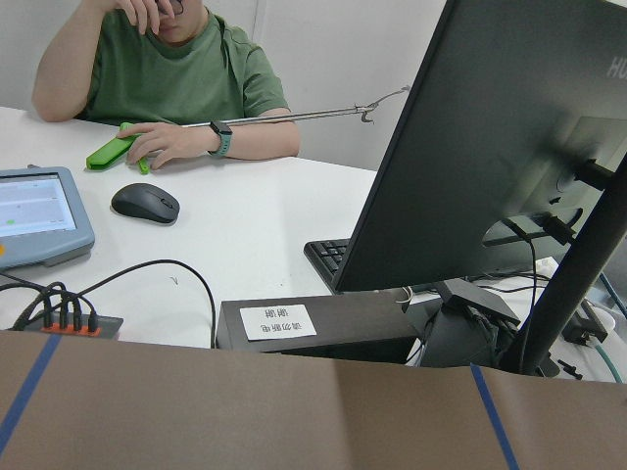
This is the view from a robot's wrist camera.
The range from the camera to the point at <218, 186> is 87 cm.
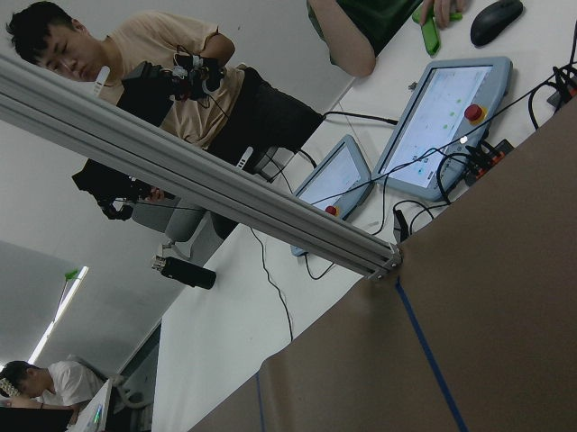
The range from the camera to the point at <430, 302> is 60 cm.
